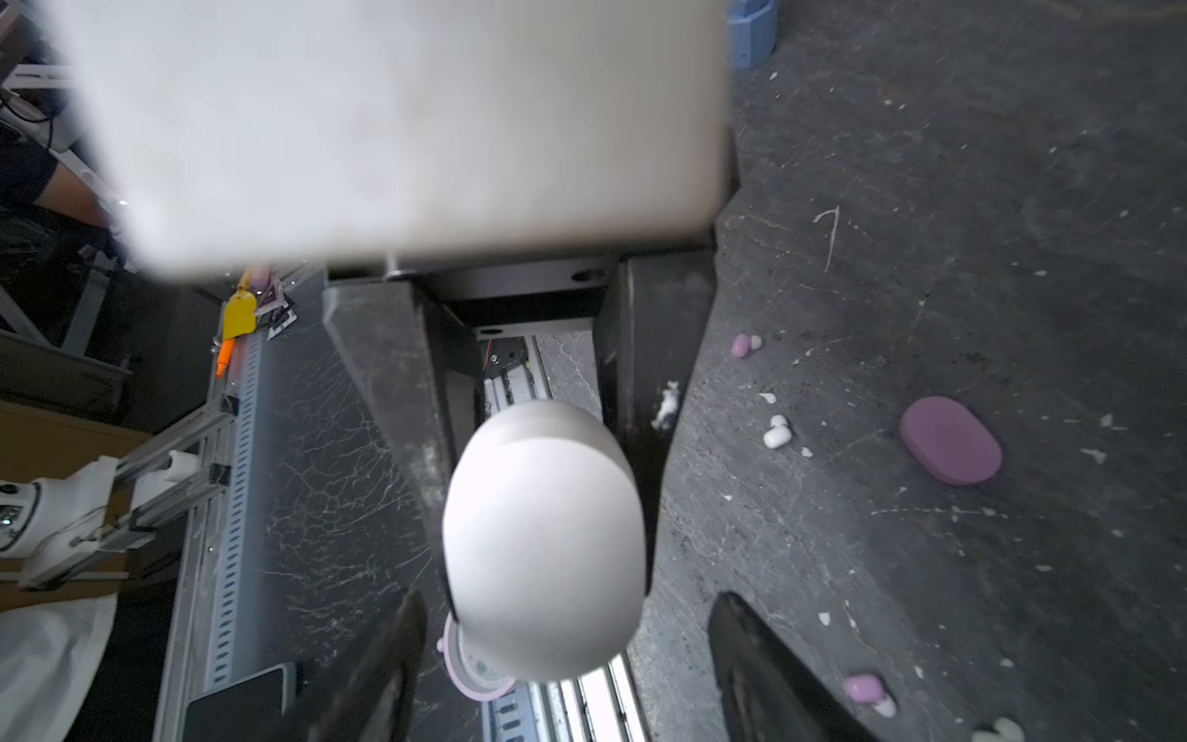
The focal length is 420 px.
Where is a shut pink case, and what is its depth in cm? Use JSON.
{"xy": [951, 439], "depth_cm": 29.0}
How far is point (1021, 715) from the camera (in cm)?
25.1
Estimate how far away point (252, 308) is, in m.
0.728
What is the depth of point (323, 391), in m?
0.597
